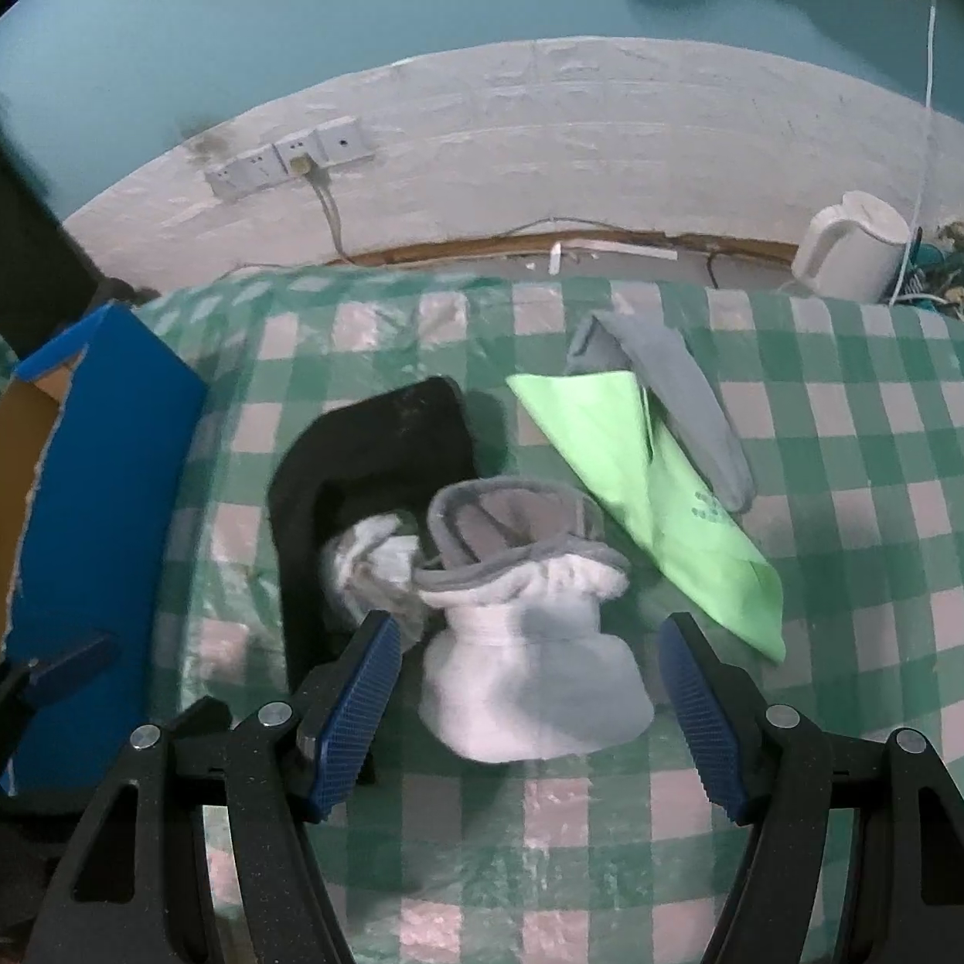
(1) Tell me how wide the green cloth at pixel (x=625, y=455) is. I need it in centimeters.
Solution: 4.7 cm
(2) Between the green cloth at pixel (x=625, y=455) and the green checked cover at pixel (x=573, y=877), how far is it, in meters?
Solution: 0.211 m
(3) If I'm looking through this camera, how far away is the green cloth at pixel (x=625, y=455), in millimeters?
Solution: 235 mm
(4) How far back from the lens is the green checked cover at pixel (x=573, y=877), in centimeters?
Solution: 17.4 cm
